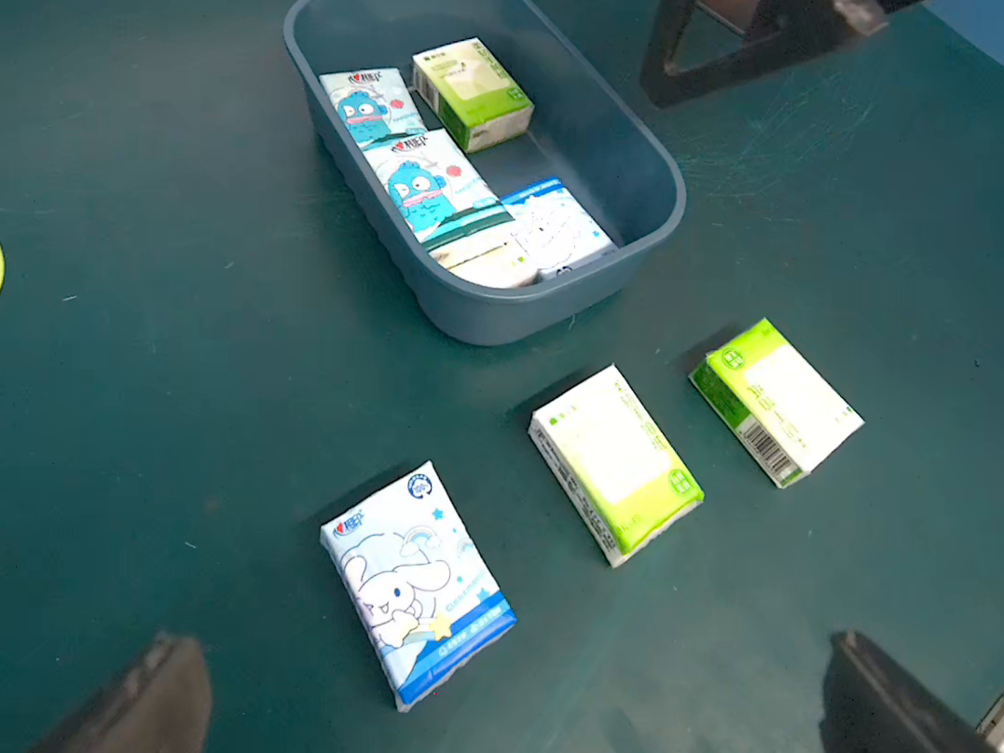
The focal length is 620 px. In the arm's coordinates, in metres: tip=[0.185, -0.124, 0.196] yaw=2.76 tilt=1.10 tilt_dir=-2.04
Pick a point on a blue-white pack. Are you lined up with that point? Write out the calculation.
Blue-white pack: pixel (419, 583)
Spot straight below the gripper: (434, 716)
Offset right in the picture ≈ -0.011 m
Offset up in the picture ≈ 0.040 m
Picture right, in the arm's axes = (cos(yaw), sin(yaw)) = (cos(2.76), sin(2.76)) = (-0.928, 0.372)
Picture up, in the arm's axes = (-sin(yaw), cos(yaw)) = (-0.372, -0.928)
Move = offset right × picture right + offset up × picture up = -0.011 × (-0.928, 0.372) + 0.040 × (-0.372, -0.928) = (-0.005, -0.041) m
Target = tip + move = (0.185, -0.124) + (-0.005, -0.041) = (0.180, -0.165) m
Length of the move = √((-0.005)² + (-0.041)²) = 0.041 m
Lined up (within 0.02 m)? 0.041 ≥ 0.02, so no
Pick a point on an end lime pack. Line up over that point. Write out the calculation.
End lime pack: pixel (775, 404)
Spot straight below the gripper: (434, 716)
Offset right in the picture ≈ 0.161 m
Offset up in the picture ≈ 0.124 m
Picture right, in the arm's axes = (cos(yaw), sin(yaw)) = (cos(2.76), sin(2.76)) = (-0.928, 0.372)
Picture up, in the arm's axes = (-sin(yaw), cos(yaw)) = (-0.372, -0.928)
Move = offset right × picture right + offset up × picture up = 0.161 × (-0.928, 0.372) + 0.124 × (-0.372, -0.928) = (-0.196, -0.055) m
Target = tip + move = (0.185, -0.124) + (-0.196, -0.055) = (-0.011, -0.179) m
Length of the move = √((-0.196)² + (-0.055)²) = 0.204 m
Lined up already (within 0.02 m)? 0.204 ≥ 0.02, so no
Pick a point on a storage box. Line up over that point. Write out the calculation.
Storage box: pixel (502, 314)
Spot straight below the gripper: (434, 716)
Offset right in the picture ≈ 0.018 m
Offset up in the picture ≈ 0.151 m
Picture right, in the arm's axes = (cos(yaw), sin(yaw)) = (cos(2.76), sin(2.76)) = (-0.928, 0.372)
Picture up, in the arm's axes = (-sin(yaw), cos(yaw)) = (-0.372, -0.928)
Move = offset right × picture right + offset up × picture up = 0.018 × (-0.928, 0.372) + 0.151 × (-0.372, -0.928) = (-0.073, -0.133) m
Target = tip + move = (0.185, -0.124) + (-0.073, -0.133) = (0.112, -0.257) m
Length of the move = √((-0.073)² + (-0.133)²) = 0.152 m
Lined up already (within 0.02 m)? 0.152 ≥ 0.02, so no
